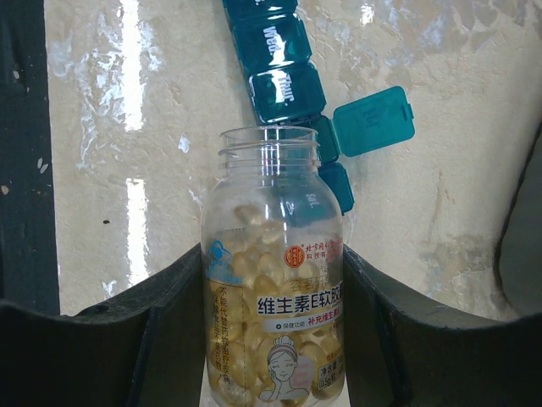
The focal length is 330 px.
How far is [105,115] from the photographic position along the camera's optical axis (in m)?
0.187

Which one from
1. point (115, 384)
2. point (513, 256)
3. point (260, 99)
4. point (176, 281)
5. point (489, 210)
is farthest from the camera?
point (489, 210)

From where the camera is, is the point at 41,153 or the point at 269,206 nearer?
the point at 269,206

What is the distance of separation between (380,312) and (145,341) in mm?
54

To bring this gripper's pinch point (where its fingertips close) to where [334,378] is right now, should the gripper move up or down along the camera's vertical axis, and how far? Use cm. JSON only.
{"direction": "down", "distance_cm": 3.7}

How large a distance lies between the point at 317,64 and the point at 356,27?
3.7cm

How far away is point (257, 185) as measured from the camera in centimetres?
10.6

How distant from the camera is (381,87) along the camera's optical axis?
0.216m

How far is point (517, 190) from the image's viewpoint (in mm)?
232

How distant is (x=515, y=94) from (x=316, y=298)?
233mm

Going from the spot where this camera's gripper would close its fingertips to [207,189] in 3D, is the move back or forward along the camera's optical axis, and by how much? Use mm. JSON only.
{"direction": "forward", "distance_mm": 46}

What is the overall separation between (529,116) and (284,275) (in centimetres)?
24.1

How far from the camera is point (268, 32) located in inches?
7.06

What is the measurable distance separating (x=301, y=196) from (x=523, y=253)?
0.168 m

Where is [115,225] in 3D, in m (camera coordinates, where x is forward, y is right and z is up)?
(0.186, -0.091, -0.010)

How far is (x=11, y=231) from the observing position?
0.178 m

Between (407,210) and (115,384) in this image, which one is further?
(407,210)

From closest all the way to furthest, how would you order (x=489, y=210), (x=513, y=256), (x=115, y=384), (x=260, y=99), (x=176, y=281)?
(x=115, y=384), (x=176, y=281), (x=260, y=99), (x=513, y=256), (x=489, y=210)

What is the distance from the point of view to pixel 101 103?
186 mm

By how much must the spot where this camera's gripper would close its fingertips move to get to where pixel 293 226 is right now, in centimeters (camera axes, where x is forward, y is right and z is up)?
(-4.9, 0.6, 1.2)

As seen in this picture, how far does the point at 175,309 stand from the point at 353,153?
13.3 cm

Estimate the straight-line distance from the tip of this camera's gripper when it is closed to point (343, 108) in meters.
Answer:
0.089

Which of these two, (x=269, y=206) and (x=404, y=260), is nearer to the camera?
(x=269, y=206)

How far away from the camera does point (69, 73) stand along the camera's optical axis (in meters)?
0.184

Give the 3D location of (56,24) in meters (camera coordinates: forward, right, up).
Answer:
(0.183, -0.123, 0.103)

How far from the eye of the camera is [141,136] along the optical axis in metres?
0.190

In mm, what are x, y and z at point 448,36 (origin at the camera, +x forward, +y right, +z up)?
(226, 117, 118)
